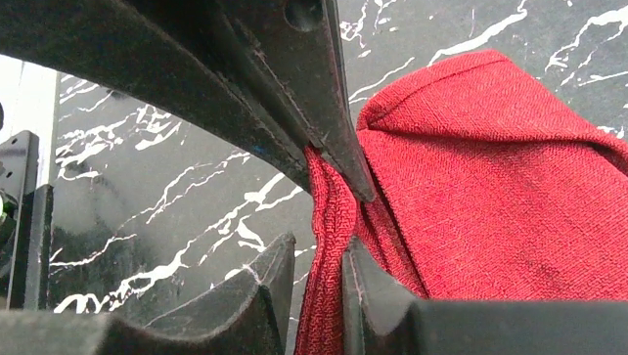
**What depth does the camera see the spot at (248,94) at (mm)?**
Roughly 103 millimetres from the viewpoint.

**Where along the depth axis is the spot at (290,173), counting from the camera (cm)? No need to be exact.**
13 centimetres.

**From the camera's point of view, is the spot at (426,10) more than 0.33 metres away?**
no

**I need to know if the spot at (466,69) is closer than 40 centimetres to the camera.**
yes

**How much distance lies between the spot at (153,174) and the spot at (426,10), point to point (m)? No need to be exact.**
0.20 metres or so.

